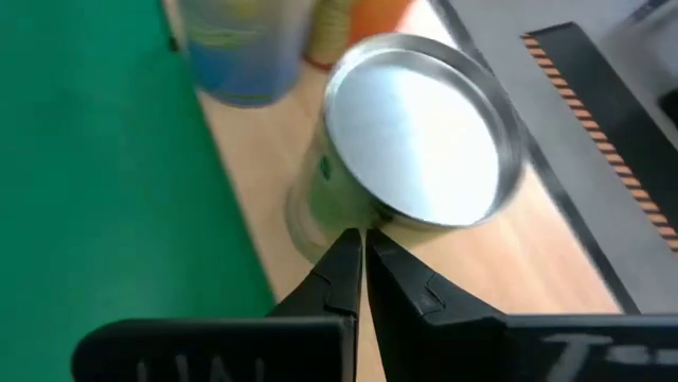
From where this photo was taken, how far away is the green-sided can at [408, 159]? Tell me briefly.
Maybe 108 mm.

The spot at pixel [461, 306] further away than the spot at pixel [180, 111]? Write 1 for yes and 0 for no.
0

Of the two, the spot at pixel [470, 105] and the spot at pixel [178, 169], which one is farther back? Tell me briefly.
It's the spot at pixel [178, 169].

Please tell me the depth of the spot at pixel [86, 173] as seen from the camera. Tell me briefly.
203 mm from the camera.

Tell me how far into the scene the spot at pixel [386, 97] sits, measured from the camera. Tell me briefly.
Looks like 116 mm.

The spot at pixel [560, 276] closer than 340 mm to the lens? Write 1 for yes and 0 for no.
1

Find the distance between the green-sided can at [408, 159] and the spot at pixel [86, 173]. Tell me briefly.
Best guess: 195 mm.

